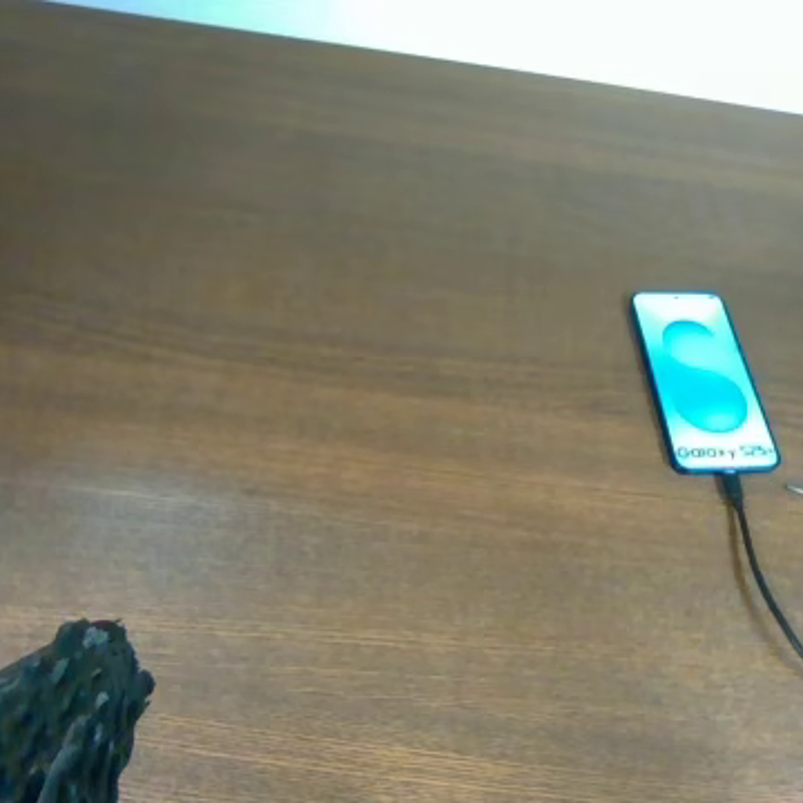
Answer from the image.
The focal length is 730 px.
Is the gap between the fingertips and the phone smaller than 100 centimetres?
yes
